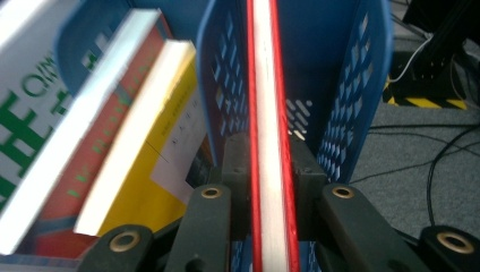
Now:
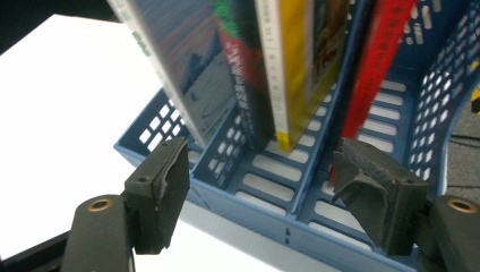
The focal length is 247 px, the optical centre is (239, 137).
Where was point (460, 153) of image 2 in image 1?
[380, 142]
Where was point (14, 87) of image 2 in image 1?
out of view
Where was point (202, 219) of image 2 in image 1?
out of view
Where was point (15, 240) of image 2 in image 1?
out of view
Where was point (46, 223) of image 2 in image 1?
out of view
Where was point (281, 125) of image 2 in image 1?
hidden
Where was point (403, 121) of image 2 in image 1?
hidden
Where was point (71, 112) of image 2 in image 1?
out of view
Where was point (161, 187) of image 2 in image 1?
on the gripper
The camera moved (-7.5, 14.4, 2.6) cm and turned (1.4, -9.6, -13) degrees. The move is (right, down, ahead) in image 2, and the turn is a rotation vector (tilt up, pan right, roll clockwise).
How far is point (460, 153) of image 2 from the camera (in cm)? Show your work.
Match in image 1: (380, 142)
Lens distortion: small
With the camera's turn undone = (380, 142) rotated by (-1.4, 9.6, 13) degrees = (435, 190)
Parallax in y = 190 - 153 = 37 px
Pixels from centre = 190 - 137 = 53 px
Depth = (focal length · move down - pixels from centre · move ahead) / parallax = (247 · 14.4 - 53 · 2.6) / 37 = (3556.8 - 137.8) / 37 = 3419 / 37 = 92.4 cm
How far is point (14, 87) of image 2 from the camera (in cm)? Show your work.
Match in image 1: out of view, so can't triangulate
Depth by eye ≈ 44.6 cm
